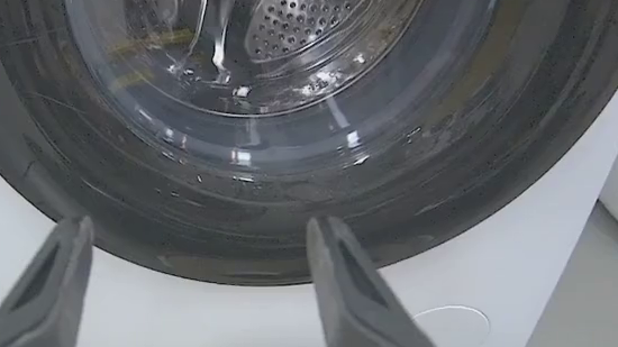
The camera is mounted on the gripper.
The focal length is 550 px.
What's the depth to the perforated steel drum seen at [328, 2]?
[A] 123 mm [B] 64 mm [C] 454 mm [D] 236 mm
C
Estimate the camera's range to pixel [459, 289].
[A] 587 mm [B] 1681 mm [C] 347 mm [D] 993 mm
A
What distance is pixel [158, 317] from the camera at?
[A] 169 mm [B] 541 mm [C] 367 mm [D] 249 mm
B
